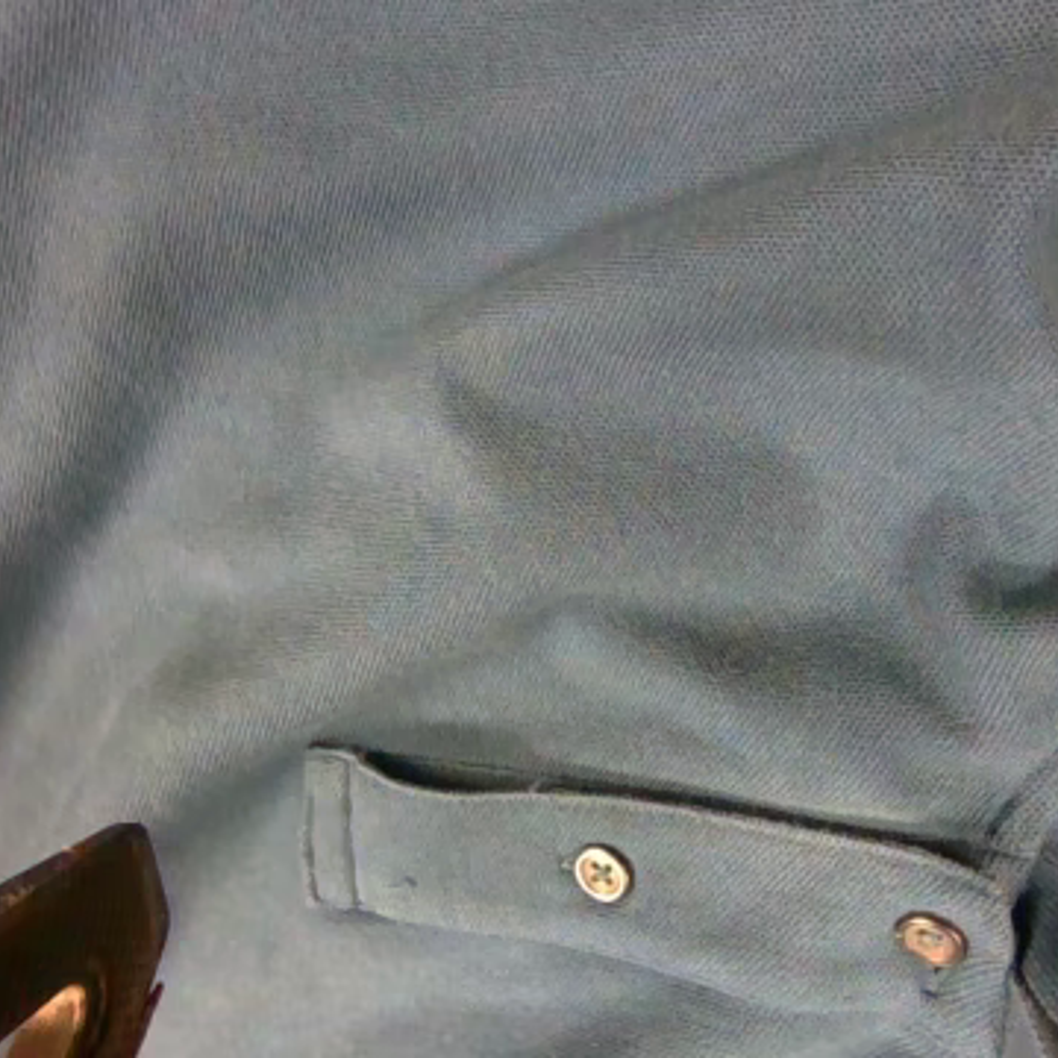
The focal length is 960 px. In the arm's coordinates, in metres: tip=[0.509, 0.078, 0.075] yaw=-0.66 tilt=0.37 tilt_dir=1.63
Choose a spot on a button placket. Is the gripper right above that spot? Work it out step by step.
Button placket: pixel (656, 894)
Going straight down, the gripper lands at: (756, 651)
Error right in the picture ≈ -0.018 m
Error up in the picture ≈ -0.052 m
Picture right, in the arm's axes = (cos(yaw), sin(yaw)) = (cos(-0.66), sin(-0.66)) = (0.790, -0.613)
Picture up, in the arm's axes = (-sin(yaw), cos(yaw)) = (0.613, 0.790)
Move = error right × picture right + error up × picture up = -0.018 × (0.790, -0.613) + (-0.052) × (0.613, 0.790) = (-0.046, -0.030) m
New position = tip + move = (0.509, 0.078) + (-0.046, -0.030) = (0.463, 0.048) m
Length of the move = √((-0.046)² + (-0.030)²) = 0.055 m
Lined up (within 0.02 m)? 0.055 ≥ 0.02, so no
